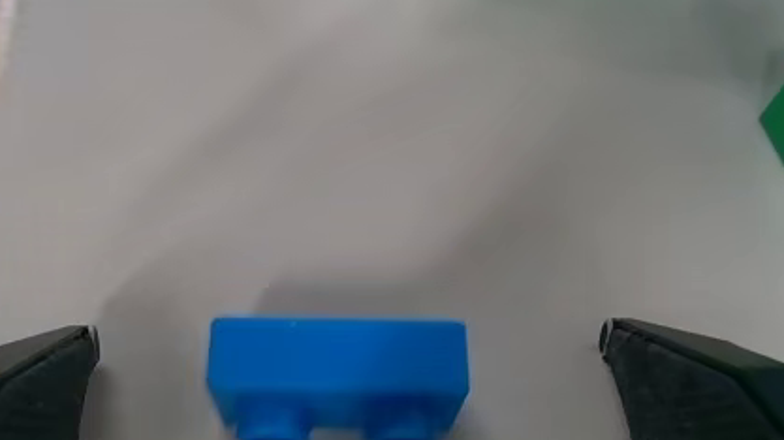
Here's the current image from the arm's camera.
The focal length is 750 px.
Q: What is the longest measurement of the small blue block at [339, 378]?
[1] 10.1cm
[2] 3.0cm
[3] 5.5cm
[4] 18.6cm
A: 2
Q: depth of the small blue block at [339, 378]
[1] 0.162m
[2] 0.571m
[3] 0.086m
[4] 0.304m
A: 3
